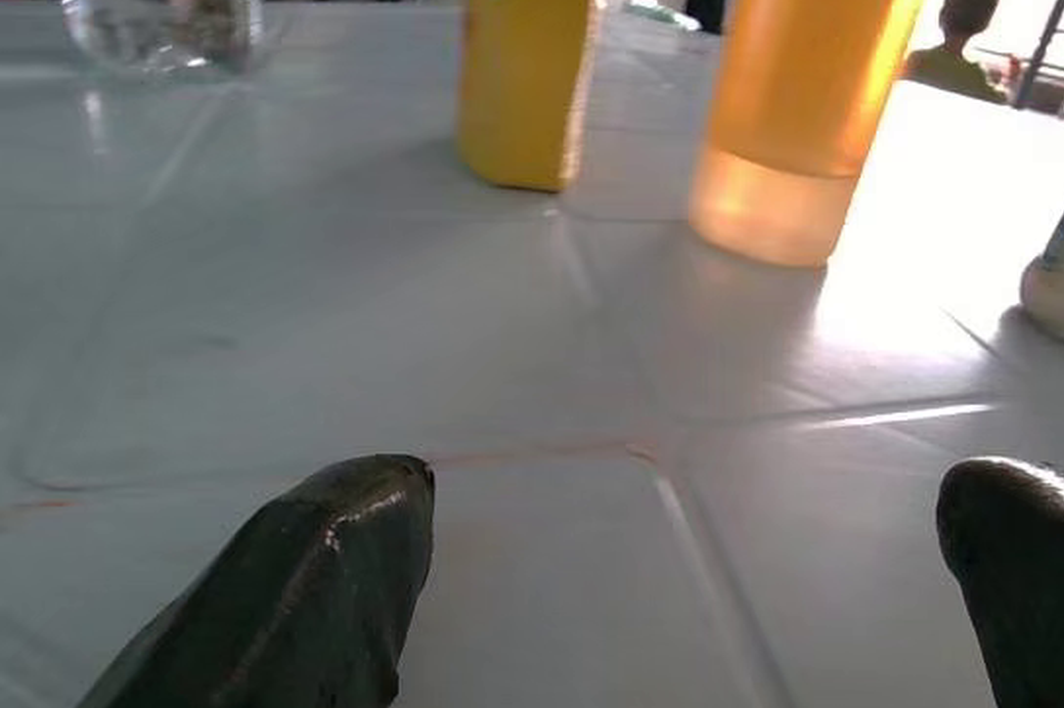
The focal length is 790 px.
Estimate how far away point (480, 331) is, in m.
0.195
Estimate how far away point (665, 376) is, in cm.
19.3
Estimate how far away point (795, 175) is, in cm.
24.8
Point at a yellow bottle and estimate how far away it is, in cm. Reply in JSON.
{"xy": [529, 42], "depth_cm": 25.3}
